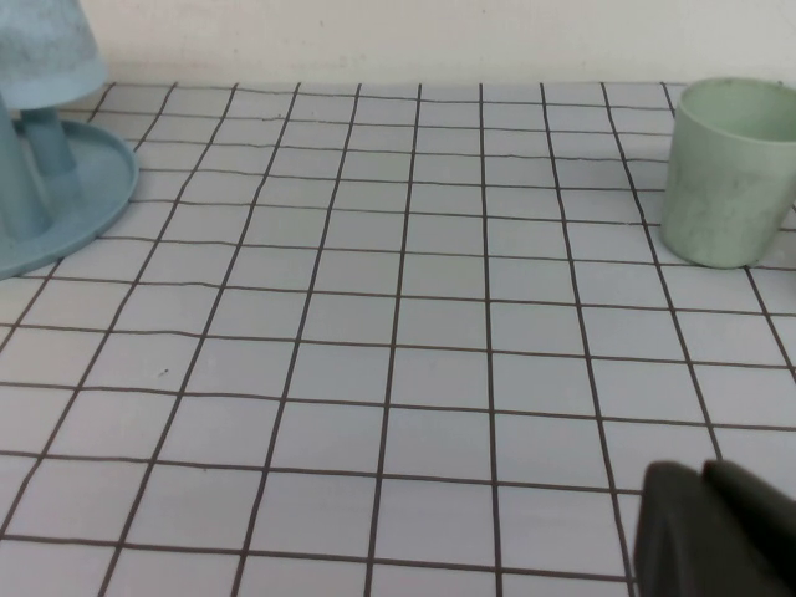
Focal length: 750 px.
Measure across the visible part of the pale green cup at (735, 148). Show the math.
Actual span ≈ 9.8 cm
Edge pixels: (719, 267), (745, 79)
Span in the image = √((745 - 719)² + (267 - 79)²) = 190 px
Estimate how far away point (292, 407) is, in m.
0.315
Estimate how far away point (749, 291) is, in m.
0.378
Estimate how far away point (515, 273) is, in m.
0.385
